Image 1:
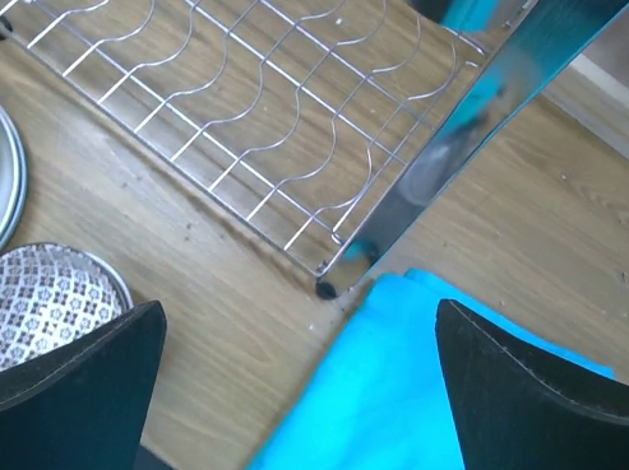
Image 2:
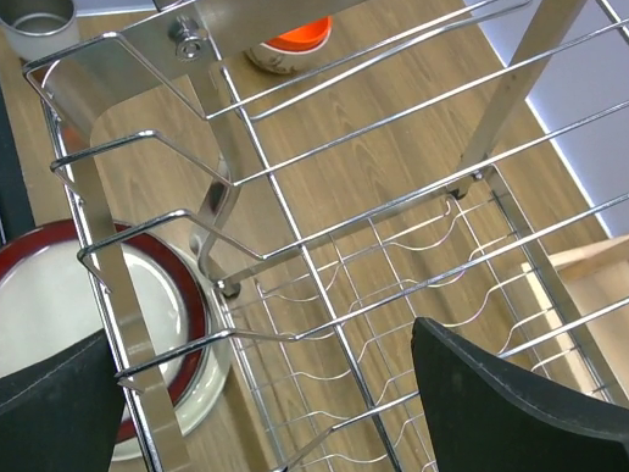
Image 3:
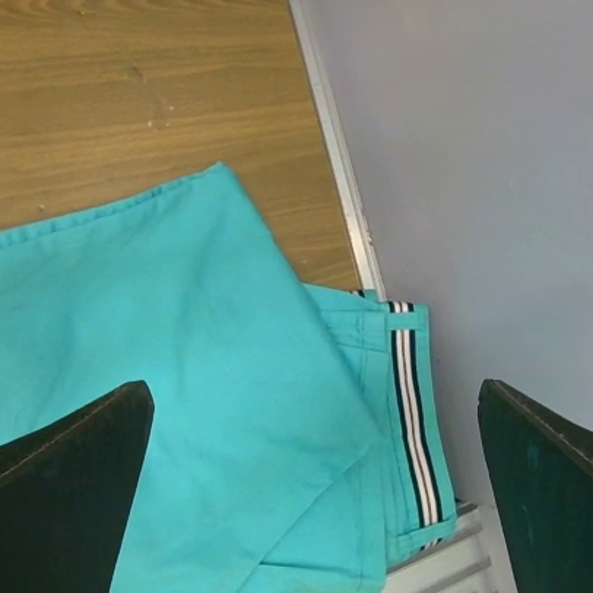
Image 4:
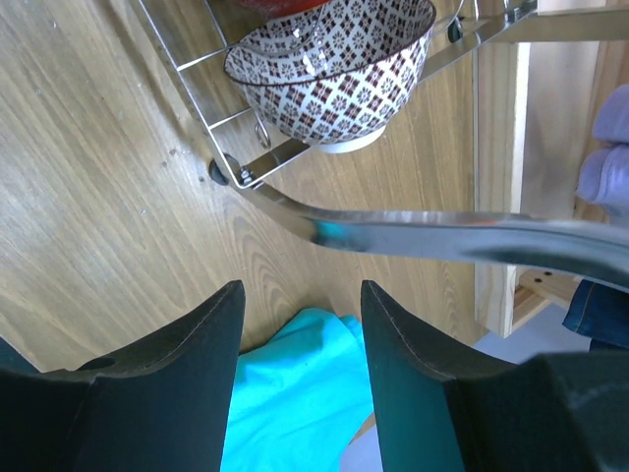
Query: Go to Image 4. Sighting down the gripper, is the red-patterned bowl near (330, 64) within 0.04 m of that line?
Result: Yes.
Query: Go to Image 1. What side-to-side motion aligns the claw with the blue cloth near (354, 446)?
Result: The lateral shift required before the jaws line up with the blue cloth near (354, 446) is 0.033 m to the right.
